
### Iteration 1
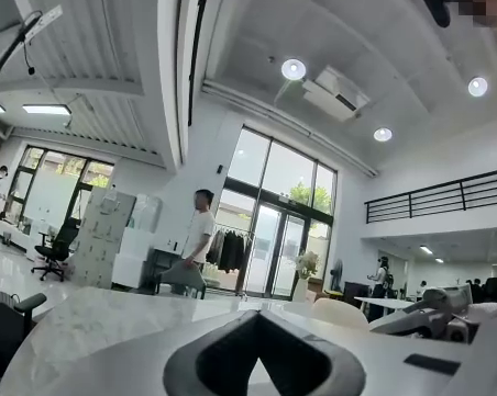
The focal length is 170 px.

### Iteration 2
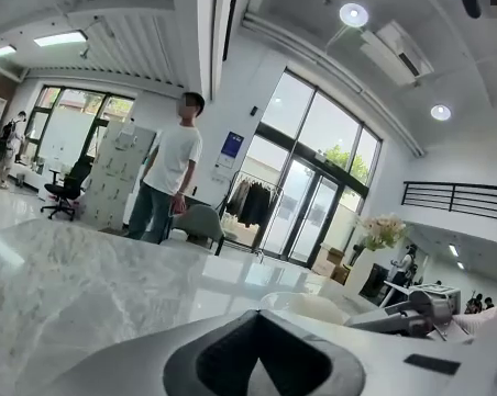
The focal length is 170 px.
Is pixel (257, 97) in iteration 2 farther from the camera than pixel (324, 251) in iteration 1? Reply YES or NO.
NO

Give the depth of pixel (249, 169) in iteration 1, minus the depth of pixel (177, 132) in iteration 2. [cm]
291 cm

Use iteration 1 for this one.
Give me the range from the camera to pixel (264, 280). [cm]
around 374 cm

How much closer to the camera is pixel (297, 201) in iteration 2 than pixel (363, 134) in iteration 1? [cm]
107 cm

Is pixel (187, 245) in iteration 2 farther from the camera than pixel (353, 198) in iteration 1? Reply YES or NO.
NO

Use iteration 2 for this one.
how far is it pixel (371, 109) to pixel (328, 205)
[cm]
around 300 cm

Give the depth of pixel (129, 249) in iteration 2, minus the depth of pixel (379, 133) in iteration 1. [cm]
-366 cm

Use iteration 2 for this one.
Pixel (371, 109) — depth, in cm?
around 378 cm

